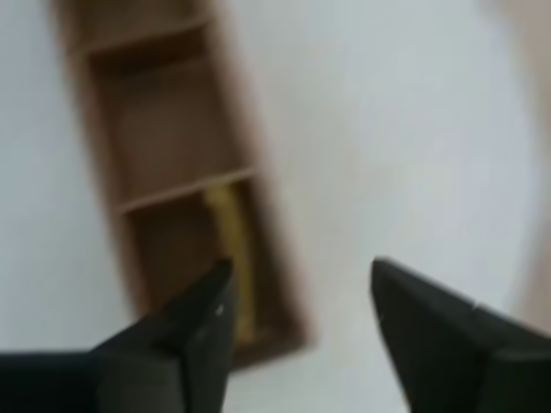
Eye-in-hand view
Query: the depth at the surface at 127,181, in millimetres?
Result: About 213 millimetres
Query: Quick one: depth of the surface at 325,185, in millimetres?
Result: About 231 millimetres
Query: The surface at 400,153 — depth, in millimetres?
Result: About 239 millimetres
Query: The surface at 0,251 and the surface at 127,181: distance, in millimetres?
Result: About 81 millimetres
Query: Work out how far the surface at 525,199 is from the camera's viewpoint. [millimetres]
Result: About 248 millimetres
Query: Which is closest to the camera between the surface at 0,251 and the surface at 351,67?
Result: The surface at 0,251
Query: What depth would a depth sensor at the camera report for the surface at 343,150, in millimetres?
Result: About 234 millimetres
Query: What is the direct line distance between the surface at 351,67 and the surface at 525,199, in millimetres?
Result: About 145 millimetres
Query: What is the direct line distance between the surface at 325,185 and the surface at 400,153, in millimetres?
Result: About 54 millimetres
